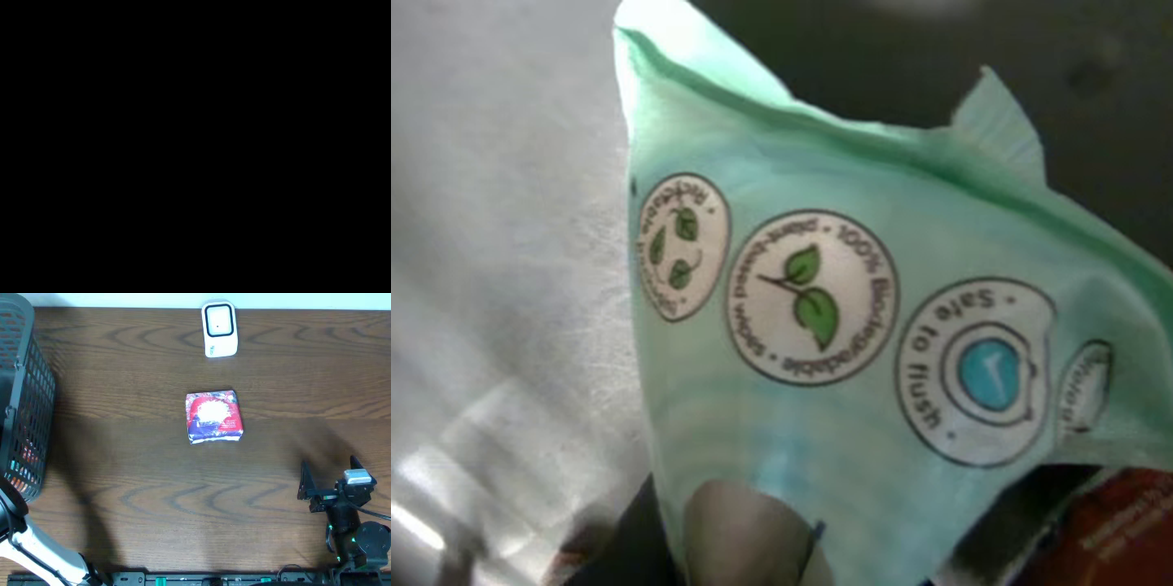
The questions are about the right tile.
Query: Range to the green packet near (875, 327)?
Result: Approx. 6.4 centimeters
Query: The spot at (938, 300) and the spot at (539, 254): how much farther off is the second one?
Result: Approx. 2.5 centimeters
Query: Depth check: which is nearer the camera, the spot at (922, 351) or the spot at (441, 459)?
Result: The spot at (922, 351)
